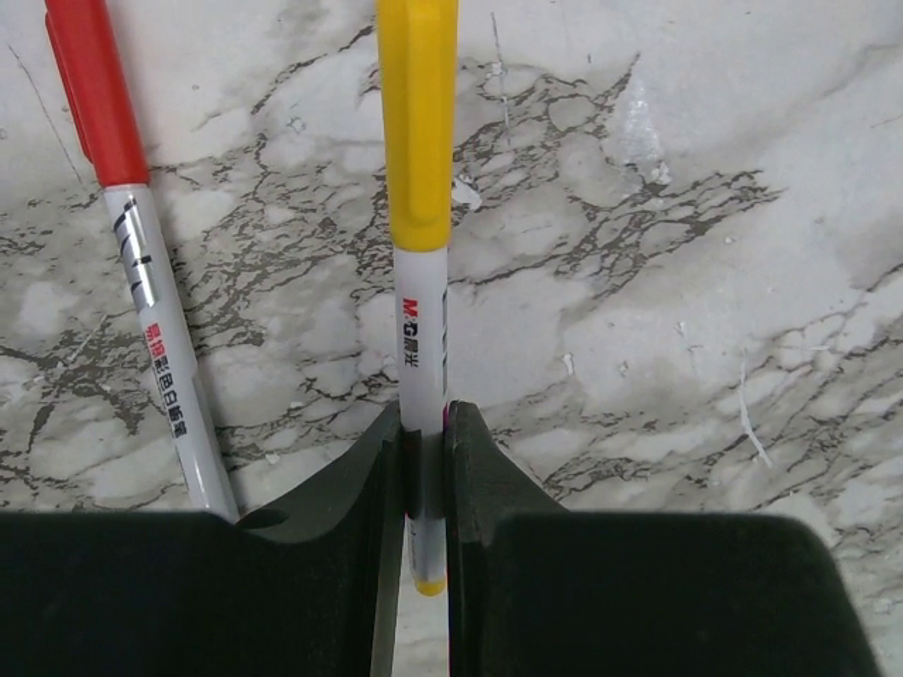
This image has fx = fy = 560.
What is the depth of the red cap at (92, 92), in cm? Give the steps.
True size ≈ 1.2 cm
Edges: (68, 99), (125, 84)
Apparent size = √((125 - 68)² + (99 - 84)²) = 59 px
Distance = focal length × true size / apparent size = 560 × 1.2 / 59 = 11.4 cm
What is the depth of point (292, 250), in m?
0.144
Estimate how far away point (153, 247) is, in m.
0.131
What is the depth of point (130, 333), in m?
0.143
